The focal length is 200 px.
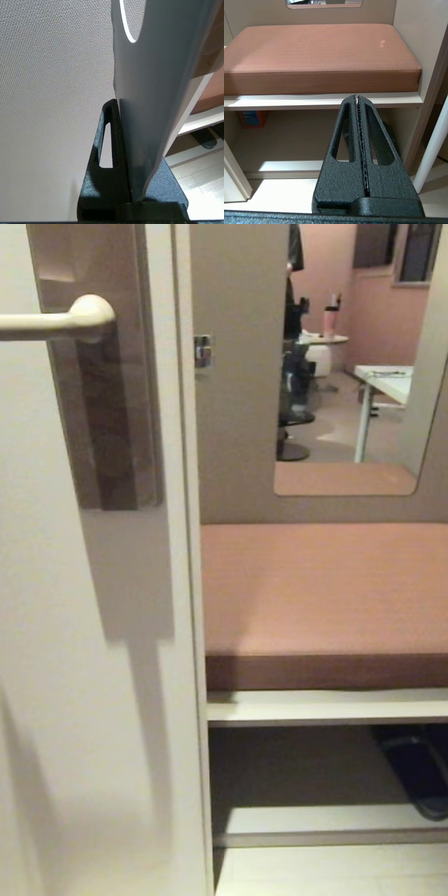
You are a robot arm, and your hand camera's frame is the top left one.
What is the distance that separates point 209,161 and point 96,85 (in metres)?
1.087

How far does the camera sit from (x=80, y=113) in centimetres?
25.2

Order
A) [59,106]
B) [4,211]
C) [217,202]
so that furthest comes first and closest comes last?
[217,202]
[4,211]
[59,106]

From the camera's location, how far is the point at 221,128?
3.704ft

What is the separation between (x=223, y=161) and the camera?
1.125 metres

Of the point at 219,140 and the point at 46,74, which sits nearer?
the point at 46,74

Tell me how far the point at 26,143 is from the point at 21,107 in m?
0.068

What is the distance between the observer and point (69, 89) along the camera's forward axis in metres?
0.213

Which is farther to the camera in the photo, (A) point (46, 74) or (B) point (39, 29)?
(A) point (46, 74)

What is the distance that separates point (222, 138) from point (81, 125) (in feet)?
3.484

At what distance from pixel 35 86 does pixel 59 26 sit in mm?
63

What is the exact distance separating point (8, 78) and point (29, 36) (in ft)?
0.146

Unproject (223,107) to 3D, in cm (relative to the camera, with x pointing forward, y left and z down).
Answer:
(78.2, -41.6, -1.4)

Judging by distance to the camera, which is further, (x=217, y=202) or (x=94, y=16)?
(x=217, y=202)

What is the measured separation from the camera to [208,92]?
0.706 m

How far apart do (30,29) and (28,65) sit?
33mm

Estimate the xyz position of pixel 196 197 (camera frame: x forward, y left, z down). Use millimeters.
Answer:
(1006, -411, 420)

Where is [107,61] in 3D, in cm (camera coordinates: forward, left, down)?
(20.6, 0.4, -5.1)

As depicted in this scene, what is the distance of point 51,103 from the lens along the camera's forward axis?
0.218 metres

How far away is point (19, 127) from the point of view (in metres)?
0.226

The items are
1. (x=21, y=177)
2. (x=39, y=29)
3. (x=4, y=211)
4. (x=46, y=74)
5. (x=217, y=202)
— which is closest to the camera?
(x=39, y=29)

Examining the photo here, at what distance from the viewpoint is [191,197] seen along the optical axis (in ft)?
3.284

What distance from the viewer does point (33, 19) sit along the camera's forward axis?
0.479 feet
